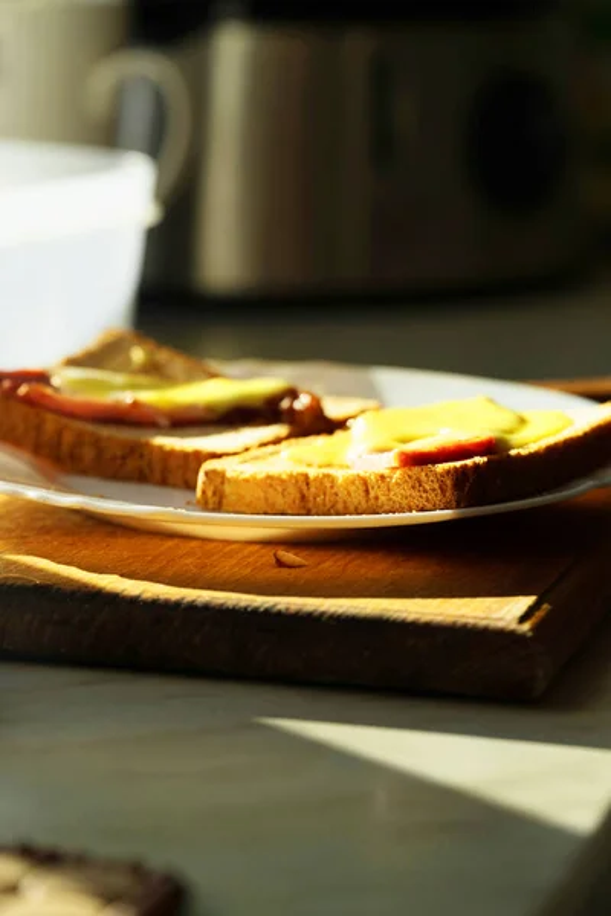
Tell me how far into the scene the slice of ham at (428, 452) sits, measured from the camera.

Roughly 64.1 cm.

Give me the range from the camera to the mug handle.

Roughly 134.8 cm.

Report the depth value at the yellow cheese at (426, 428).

Roughly 66.2 cm.

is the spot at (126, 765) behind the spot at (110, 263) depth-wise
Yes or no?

No.

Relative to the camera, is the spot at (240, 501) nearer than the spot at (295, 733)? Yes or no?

No.

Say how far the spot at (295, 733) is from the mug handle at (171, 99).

Roughly 83.7 cm.

